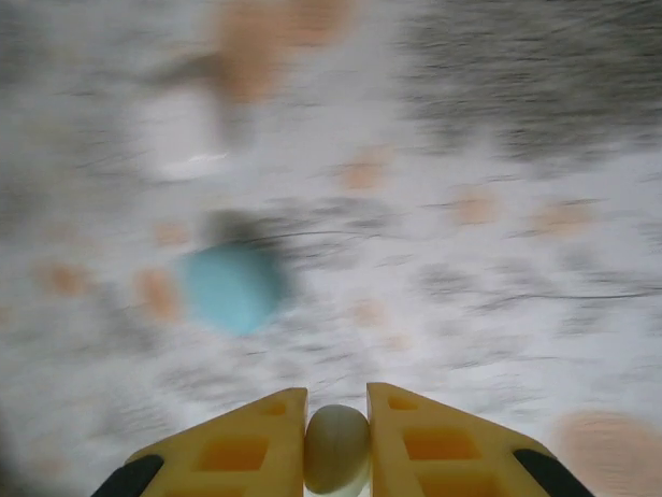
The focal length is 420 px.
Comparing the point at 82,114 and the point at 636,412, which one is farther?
the point at 82,114

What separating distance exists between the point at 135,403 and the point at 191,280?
19.6 centimetres

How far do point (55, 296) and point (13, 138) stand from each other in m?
0.137

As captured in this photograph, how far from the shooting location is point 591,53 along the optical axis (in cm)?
12.1

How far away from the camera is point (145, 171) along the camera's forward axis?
24.9cm

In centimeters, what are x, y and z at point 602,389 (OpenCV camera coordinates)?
(9.6, 5.0, 14.7)

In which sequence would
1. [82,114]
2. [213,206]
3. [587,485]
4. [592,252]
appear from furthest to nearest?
[82,114] > [213,206] > [587,485] > [592,252]

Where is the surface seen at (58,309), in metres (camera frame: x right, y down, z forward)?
(-0.245, 0.055, 0.374)

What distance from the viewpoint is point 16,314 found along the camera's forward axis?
17.14 inches

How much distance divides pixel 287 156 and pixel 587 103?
0.117m

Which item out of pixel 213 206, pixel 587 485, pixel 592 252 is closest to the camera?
pixel 592 252

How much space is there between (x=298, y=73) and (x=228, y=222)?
8.7 centimetres

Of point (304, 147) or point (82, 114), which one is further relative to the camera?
point (82, 114)

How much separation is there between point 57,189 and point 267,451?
1.057 ft

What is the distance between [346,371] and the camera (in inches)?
8.28

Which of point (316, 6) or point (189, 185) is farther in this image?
point (189, 185)

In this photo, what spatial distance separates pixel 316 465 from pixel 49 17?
30.5cm

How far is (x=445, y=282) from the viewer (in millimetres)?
167

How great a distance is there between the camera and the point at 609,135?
0.409ft

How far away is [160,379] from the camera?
0.312m

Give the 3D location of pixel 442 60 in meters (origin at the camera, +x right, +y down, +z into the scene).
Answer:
(0.038, -0.065, 0.143)

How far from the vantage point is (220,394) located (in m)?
0.276

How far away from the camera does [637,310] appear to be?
134 millimetres
